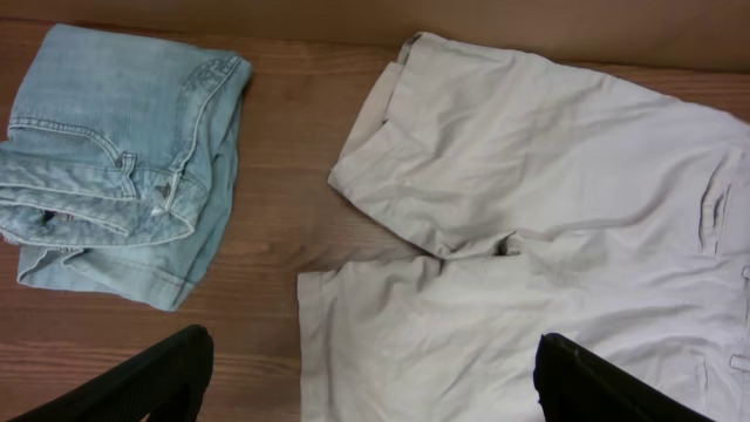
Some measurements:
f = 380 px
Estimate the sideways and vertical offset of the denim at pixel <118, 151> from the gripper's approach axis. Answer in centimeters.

Left 27 cm, down 5 cm

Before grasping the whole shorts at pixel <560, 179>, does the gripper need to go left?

No

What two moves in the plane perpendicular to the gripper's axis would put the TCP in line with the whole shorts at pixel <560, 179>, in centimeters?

Right 22 cm, down 10 cm

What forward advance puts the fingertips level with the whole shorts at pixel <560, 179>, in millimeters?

Roughly 363 mm

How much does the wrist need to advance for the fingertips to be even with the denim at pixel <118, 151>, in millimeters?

Roughly 316 mm

